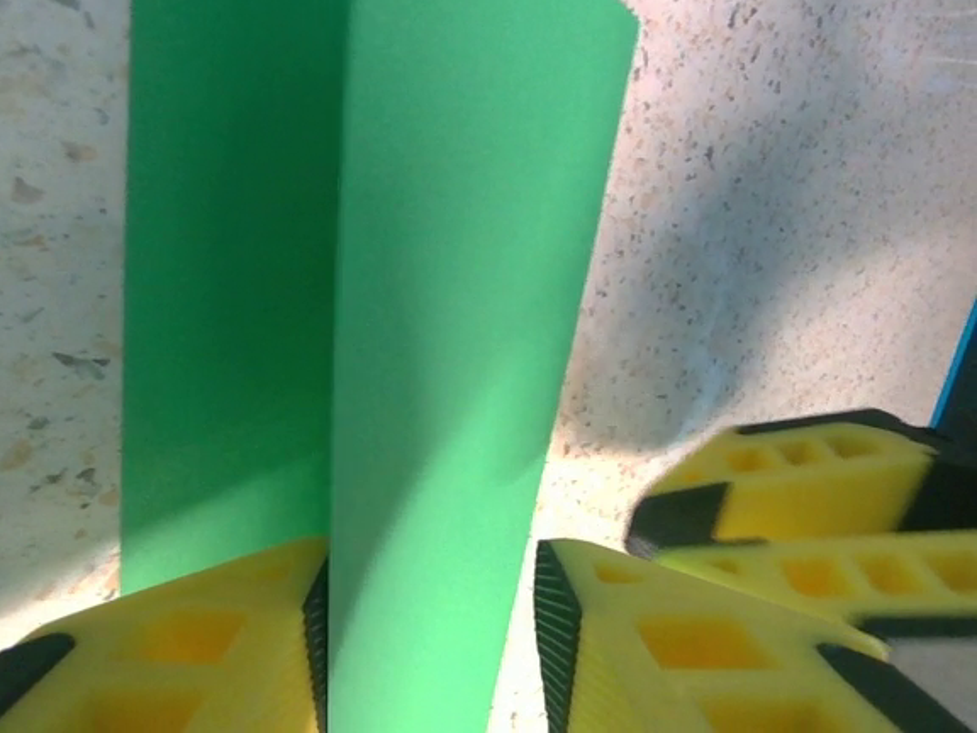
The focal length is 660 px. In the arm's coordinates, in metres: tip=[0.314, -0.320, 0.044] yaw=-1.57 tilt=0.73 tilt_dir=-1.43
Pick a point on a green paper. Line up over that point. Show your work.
Green paper: at (489, 53)
Spot straight below the gripper: (326, 473)
Gap right in the picture ~ 0.035 m
Gap up in the picture ~ 0.068 m
Picture right, in the arm's axes = (cos(yaw), sin(yaw)) = (cos(-1.57), sin(-1.57)) = (0.001, -1.000)
Picture up, in the arm's axes = (-sin(yaw), cos(yaw)) = (1.000, 0.001)
Move = gap right * picture right + gap up * picture up = 0.035 * (0.001, -1.000) + 0.068 * (1.000, 0.001) = (0.068, -0.035) m
Goal = tip + move = (0.314, -0.320) + (0.068, -0.035) = (0.382, -0.355) m
Distance to move = sqrt(0.068**2 + (-0.035)**2) = 0.076 m
Lined up before the move (within 0.02 m)? 0.076 >= 0.02, so no
